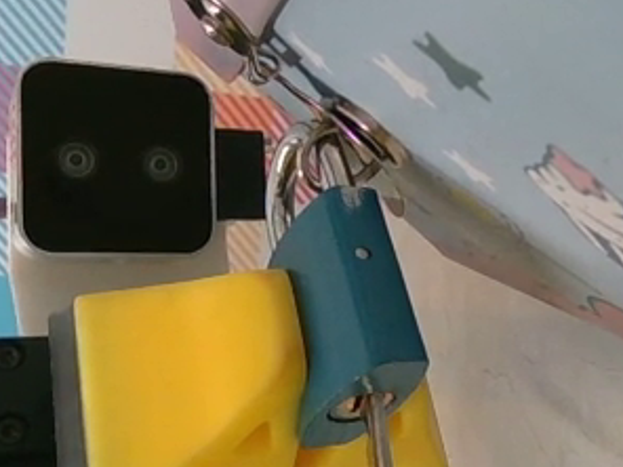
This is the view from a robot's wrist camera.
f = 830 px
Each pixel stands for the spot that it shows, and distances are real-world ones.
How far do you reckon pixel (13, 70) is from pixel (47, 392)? approximately 59.2 cm
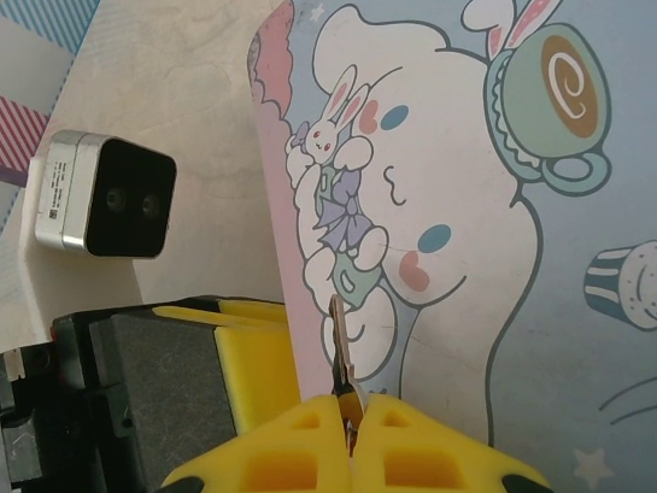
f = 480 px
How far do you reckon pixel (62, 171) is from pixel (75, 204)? approximately 1.3 cm
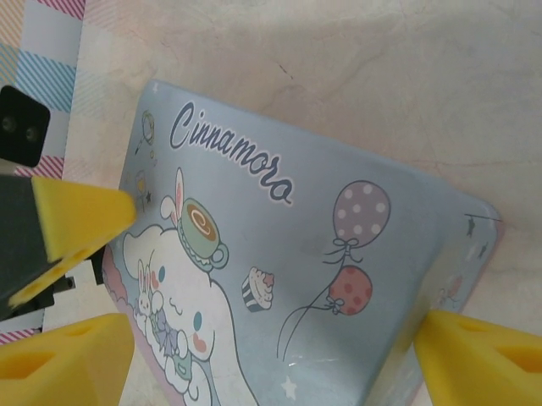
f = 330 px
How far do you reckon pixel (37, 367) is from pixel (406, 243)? approximately 8.7 cm
